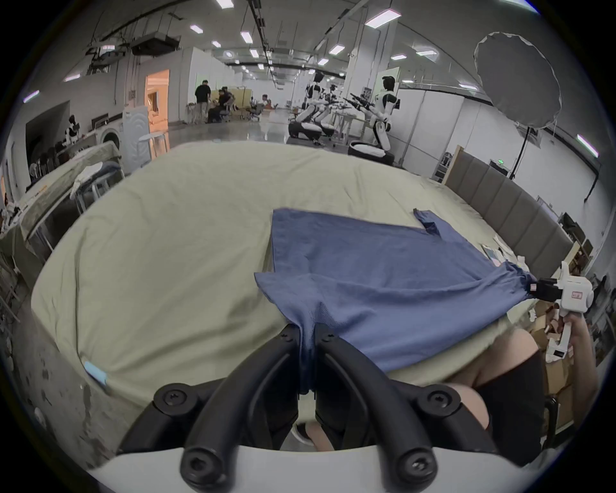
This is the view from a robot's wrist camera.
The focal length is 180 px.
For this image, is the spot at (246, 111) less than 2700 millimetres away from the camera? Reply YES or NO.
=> NO
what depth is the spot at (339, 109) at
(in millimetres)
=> 3857 millimetres
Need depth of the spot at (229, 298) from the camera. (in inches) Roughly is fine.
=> 9 inches
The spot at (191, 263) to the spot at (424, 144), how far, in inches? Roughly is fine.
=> 148 inches
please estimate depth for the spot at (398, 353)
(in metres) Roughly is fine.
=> 0.16 metres
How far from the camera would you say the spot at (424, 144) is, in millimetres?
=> 2538 millimetres
